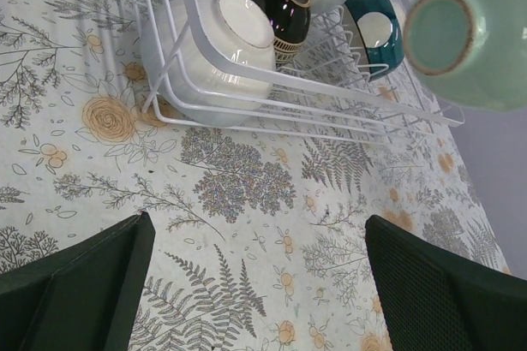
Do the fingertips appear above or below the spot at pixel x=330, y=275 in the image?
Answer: Above.
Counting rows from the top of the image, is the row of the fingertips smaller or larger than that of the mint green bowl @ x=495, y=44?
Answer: Larger.
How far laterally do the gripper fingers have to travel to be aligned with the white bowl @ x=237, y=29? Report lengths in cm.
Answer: Left by 1.5 cm.
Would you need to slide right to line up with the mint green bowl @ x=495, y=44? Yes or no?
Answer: Yes.
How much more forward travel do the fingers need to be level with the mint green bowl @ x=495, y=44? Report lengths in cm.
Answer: Approximately 11.4 cm.
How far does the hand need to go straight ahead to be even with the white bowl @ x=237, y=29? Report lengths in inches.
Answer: Approximately 6.8 in.
